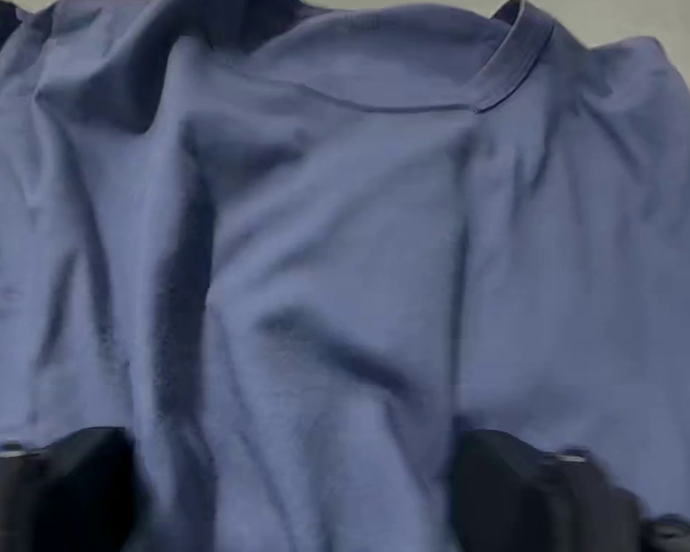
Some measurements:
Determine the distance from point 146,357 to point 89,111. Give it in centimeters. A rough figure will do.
I'd say 11 cm.
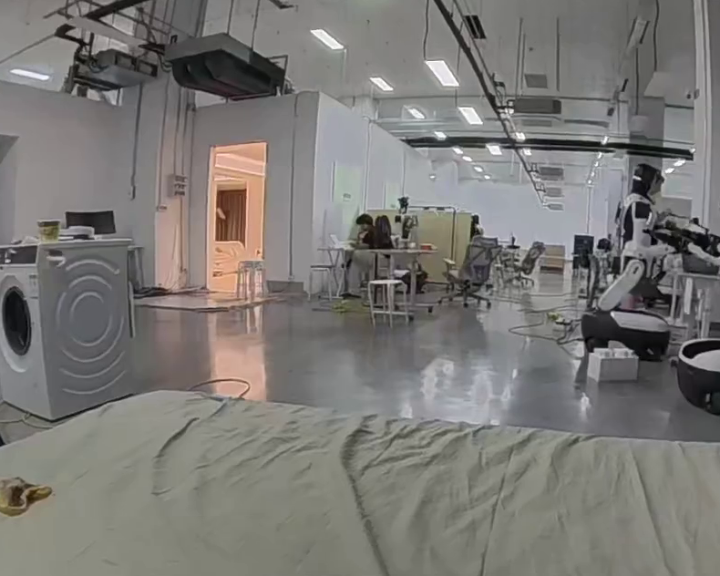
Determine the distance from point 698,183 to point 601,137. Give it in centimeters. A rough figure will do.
I'd say 223 cm.
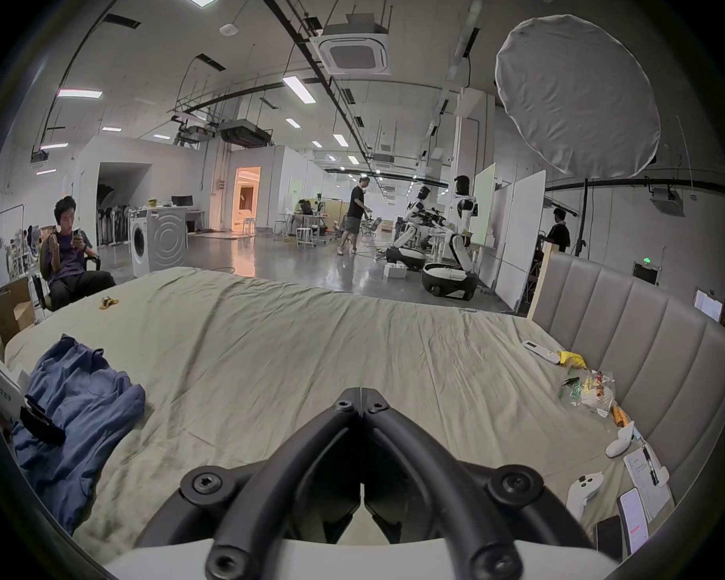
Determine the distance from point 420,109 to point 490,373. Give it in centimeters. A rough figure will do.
I'd say 752 cm.
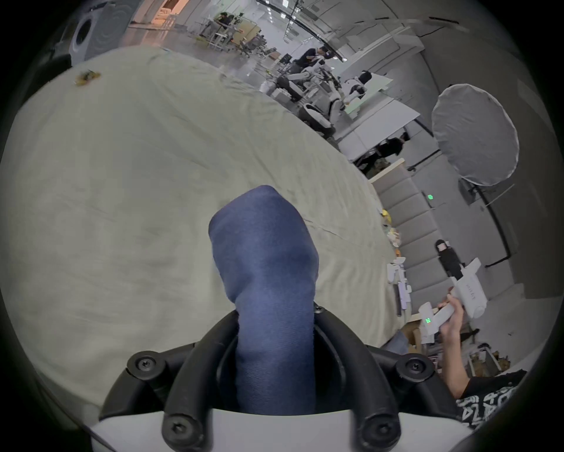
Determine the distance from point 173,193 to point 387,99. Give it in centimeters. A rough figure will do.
I'd say 423 cm.
